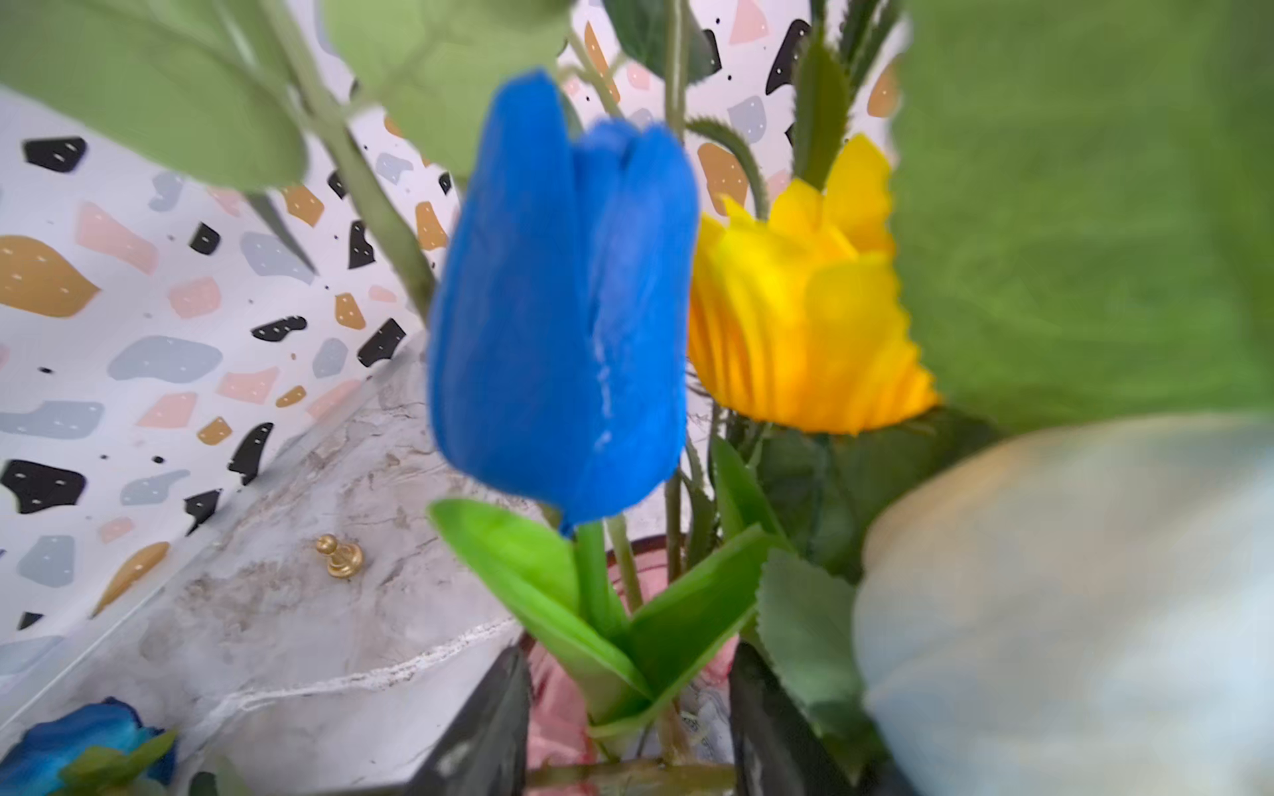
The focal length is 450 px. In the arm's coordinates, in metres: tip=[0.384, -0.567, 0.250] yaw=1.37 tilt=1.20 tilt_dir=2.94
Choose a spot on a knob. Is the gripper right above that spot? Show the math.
Knob: pixel (340, 555)
Going straight down, the gripper lands at: (627, 775)
Error right in the image ≈ -0.219 m
Error up in the image ≈ 0.125 m
Image right, in the arm's axes = (cos(yaw), sin(yaw)) = (cos(1.37), sin(1.37)) = (0.199, 0.980)
Image up, in the arm's axes = (-sin(yaw), cos(yaw)) = (-0.980, 0.199)
Move = error right × image right + error up × image up = -0.219 × (0.199, 0.980) + 0.125 × (-0.980, 0.199) = (-0.166, -0.190) m
Goal = tip + move = (0.384, -0.567) + (-0.166, -0.190) = (0.218, -0.757) m
Length of the move = √((-0.166)² + (-0.190)²) = 0.252 m
Lined up (within 0.02 m)? 0.252 ≥ 0.02, so no
